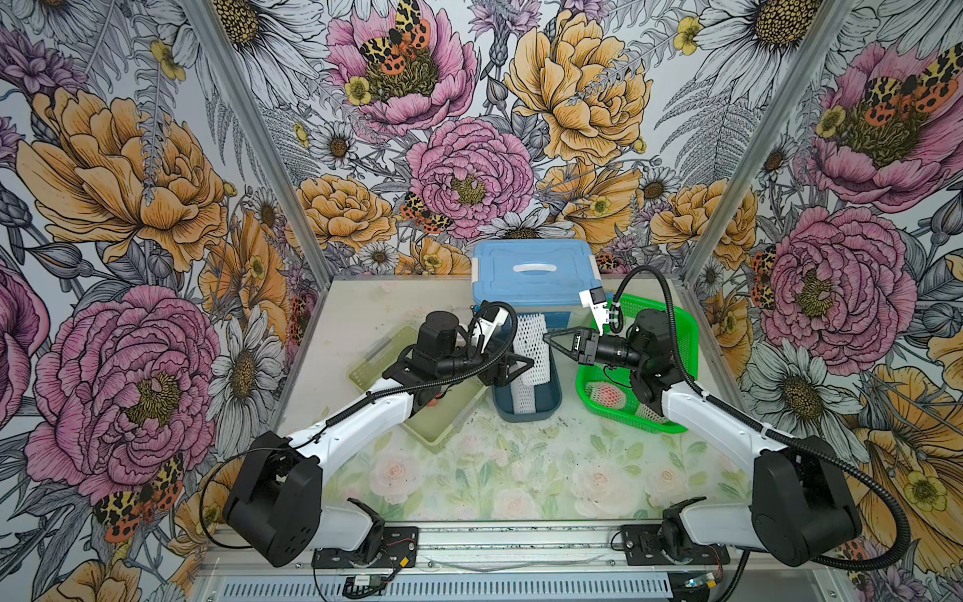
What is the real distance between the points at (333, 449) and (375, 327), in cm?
67.7
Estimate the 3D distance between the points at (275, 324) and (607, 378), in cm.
83.1
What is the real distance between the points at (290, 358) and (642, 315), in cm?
93.6
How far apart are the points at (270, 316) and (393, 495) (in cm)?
54.2
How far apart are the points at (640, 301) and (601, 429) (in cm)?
37.5
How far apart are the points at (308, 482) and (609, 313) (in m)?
0.56
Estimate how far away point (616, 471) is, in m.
0.86
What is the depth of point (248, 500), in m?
0.43
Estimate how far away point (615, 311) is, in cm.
72.5
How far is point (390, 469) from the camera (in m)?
0.86
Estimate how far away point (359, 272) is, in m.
1.27
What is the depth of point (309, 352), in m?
1.07
